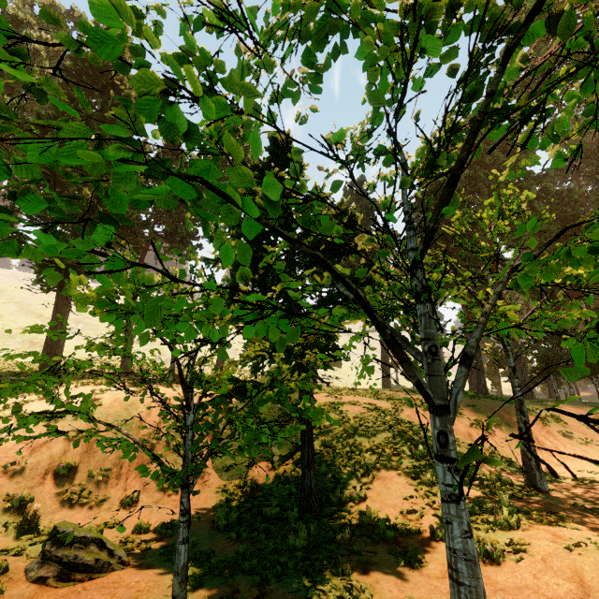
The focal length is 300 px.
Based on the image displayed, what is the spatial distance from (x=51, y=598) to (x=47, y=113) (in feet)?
98.7

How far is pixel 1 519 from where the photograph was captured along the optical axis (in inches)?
333

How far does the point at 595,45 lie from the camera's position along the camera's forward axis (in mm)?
3816

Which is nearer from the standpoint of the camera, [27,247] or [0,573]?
[27,247]

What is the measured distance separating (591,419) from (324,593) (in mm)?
6415

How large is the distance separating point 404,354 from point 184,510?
3625 mm

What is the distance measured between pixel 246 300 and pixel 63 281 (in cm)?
2440

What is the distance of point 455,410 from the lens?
8.30 feet

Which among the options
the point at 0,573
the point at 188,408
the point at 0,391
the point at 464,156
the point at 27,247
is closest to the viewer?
the point at 27,247

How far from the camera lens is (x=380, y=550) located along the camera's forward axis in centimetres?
695

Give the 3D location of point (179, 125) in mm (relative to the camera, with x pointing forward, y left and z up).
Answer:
(1634, 656, 947)

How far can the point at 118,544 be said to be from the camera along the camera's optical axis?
758 centimetres

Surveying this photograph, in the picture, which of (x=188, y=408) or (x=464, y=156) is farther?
(x=188, y=408)

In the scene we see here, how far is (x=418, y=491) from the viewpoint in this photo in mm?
9797

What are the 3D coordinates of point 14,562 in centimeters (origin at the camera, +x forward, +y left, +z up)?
(567, 539, -499)

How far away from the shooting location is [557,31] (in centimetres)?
206

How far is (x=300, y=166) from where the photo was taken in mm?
13078

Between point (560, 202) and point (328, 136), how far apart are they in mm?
43350

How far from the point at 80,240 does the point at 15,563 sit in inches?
306

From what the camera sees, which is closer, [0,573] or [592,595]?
[592,595]

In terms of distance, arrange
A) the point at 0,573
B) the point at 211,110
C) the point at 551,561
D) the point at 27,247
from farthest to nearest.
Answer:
the point at 551,561
the point at 0,573
the point at 27,247
the point at 211,110

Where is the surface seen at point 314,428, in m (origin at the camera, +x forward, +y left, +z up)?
(14.43, -0.74, -6.20)

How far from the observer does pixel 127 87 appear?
84.0ft
